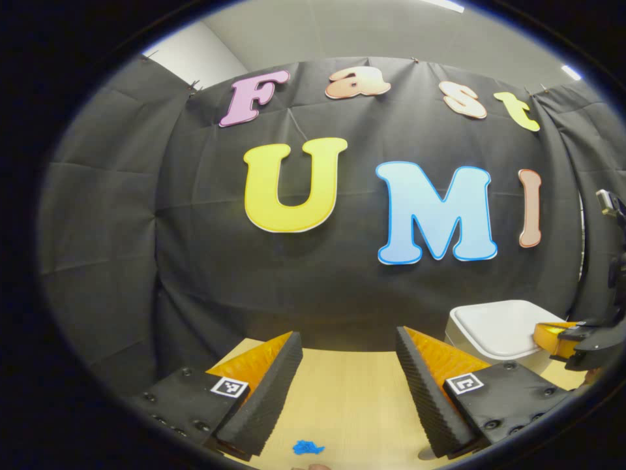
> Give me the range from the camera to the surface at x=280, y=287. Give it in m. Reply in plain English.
That's 0.601 meters.
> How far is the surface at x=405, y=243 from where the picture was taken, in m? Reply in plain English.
I'd say 0.505 meters.
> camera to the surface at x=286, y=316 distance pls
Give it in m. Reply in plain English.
The surface at x=286, y=316 sits about 0.600 meters away.
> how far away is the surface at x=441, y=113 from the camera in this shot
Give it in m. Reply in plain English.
The surface at x=441, y=113 sits about 0.496 meters away.
